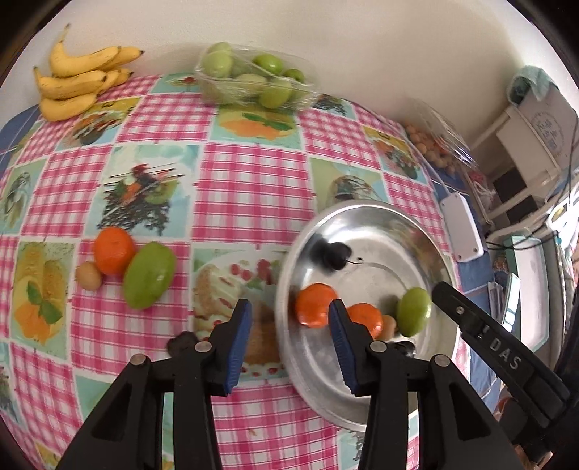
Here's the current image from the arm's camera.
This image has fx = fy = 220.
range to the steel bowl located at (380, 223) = 23.6 cm.
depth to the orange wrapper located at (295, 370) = Orange wrapper not found.
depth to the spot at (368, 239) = 23.8 cm.
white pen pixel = Not in this picture.
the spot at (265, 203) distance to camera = 21.9 cm.
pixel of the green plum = (149, 274)
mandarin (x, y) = (113, 250)
